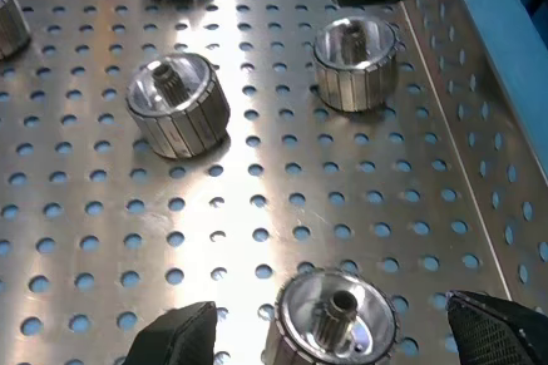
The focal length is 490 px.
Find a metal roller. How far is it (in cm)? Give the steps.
Pixel: (332, 330)
Edge pixels: (272, 320), (384, 360)
Apparent span = √((384 - 272)² + (360 - 320)²) = 119 px
Physical span ≈ 3.1 cm
Distance = focal length × physical span / apparent span = 490 × 3.1 / 119 = 12.8 cm
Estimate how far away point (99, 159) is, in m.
0.205
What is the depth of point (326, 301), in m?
0.133
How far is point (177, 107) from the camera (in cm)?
18.7
